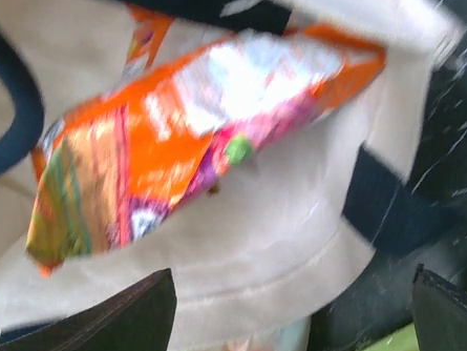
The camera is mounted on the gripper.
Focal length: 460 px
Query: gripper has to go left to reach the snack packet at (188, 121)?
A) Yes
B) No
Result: A
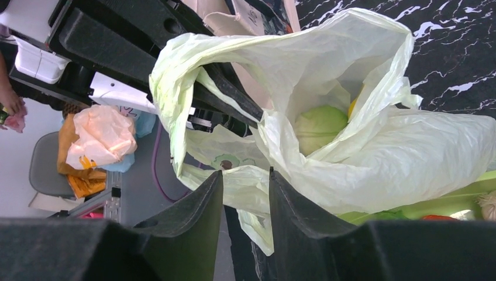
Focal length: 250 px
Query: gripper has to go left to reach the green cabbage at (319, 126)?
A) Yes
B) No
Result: B
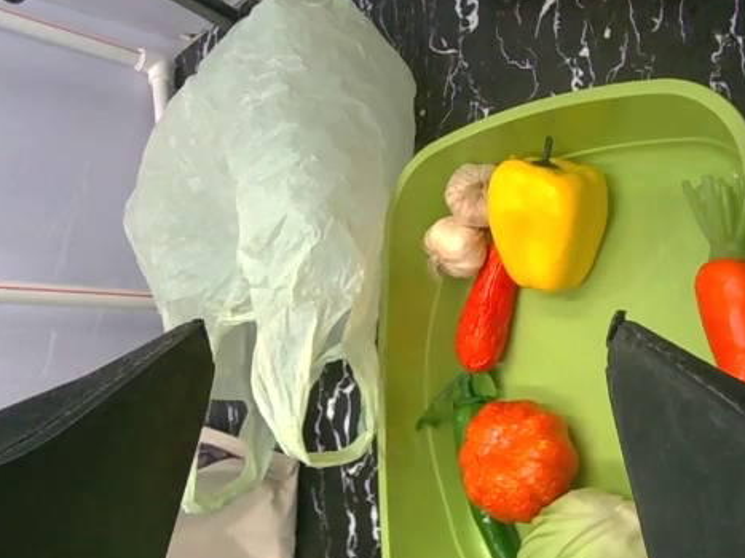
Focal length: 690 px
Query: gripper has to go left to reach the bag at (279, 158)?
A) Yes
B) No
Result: A
